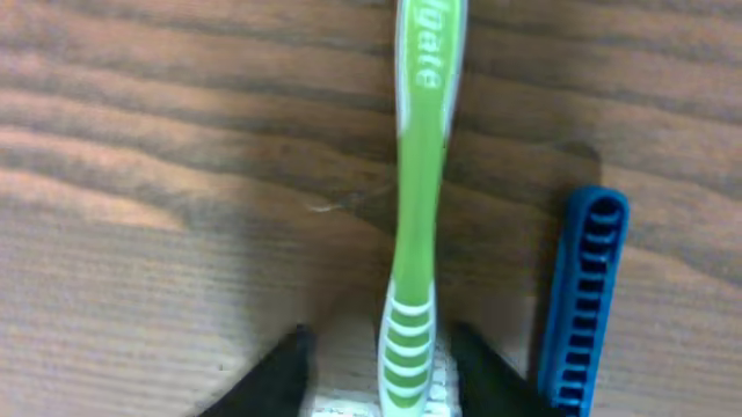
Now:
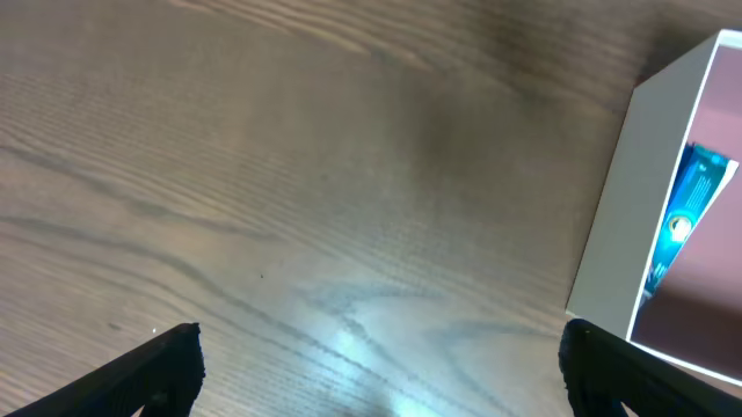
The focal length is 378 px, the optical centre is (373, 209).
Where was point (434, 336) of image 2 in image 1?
out of view
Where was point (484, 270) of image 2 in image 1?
out of view
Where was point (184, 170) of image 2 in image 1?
out of view
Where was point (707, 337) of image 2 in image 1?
out of view
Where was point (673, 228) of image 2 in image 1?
out of view
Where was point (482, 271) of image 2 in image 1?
out of view
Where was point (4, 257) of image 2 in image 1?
out of view
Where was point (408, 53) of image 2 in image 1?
[313, 200]
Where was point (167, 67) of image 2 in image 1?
out of view
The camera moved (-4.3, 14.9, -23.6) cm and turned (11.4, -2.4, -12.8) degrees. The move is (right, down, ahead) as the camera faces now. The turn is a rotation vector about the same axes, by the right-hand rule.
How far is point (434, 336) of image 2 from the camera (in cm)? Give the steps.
Match in image 1: out of view, so can't triangulate
Depth ≈ 31.2 cm
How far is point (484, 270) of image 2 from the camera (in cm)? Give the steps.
Match in image 1: out of view, so can't triangulate
Depth ≈ 31.1 cm
